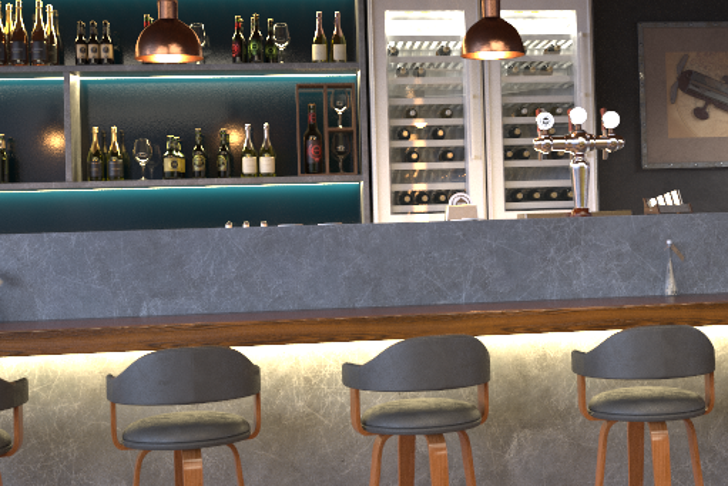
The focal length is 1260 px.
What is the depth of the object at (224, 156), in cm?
646.5
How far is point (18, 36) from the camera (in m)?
6.25
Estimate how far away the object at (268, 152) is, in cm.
653.9
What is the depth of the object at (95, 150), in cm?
640.8
